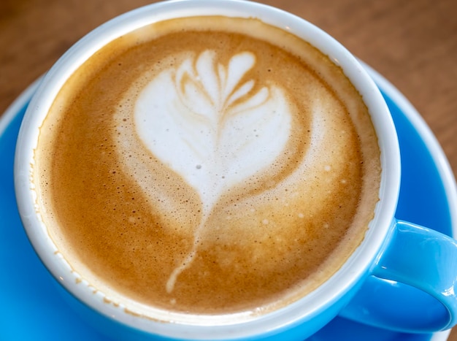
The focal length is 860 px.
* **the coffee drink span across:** 8.5 cm
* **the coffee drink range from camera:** 21.3 cm
